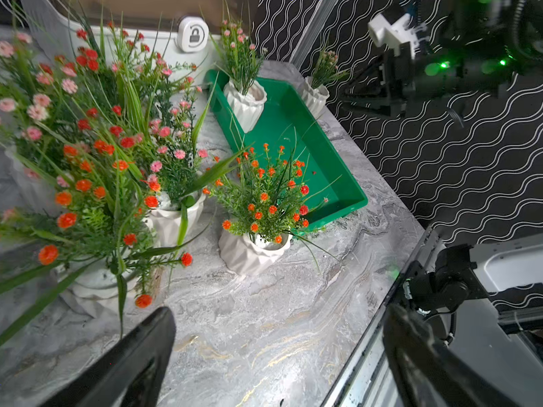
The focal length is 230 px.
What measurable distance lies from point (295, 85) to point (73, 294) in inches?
29.30

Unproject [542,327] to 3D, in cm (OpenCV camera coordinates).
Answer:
(70.3, 30.2, 57.5)

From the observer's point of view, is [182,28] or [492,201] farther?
[492,201]

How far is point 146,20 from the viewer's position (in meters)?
0.304

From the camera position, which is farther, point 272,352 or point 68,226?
point 272,352

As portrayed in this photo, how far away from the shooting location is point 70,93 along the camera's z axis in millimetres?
195

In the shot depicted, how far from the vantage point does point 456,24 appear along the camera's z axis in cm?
27.5

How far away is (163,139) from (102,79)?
3.97 inches

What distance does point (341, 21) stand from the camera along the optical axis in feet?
2.347

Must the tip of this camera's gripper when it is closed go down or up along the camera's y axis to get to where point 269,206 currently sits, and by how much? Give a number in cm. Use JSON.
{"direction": "up", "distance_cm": 4.4}

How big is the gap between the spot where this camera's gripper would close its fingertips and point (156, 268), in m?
0.135

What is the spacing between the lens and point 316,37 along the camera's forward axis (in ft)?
2.613

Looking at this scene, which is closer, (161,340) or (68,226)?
(161,340)

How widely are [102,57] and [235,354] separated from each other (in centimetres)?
35.6

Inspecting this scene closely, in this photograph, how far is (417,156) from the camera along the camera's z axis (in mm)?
669

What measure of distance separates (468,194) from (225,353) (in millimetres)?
703

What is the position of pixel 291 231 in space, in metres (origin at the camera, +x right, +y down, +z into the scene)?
(0.026, 0.033, 0.291)

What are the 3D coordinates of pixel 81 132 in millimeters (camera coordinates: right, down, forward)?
(-161, -58, 199)

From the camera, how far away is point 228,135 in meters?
0.463

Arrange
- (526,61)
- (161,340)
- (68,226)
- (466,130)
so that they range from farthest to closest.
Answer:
(466,130) → (526,61) → (68,226) → (161,340)

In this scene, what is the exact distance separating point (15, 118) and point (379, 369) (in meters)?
0.534

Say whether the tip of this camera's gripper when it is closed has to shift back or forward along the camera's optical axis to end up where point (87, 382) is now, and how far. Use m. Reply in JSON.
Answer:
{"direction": "back", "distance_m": 0.033}

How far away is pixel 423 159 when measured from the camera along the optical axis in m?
0.662

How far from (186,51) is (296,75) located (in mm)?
508

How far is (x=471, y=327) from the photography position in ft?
1.821

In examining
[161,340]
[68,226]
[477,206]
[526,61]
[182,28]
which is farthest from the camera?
[477,206]

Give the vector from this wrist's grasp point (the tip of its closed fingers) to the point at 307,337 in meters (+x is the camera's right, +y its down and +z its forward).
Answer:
(0.051, 0.144, 0.256)
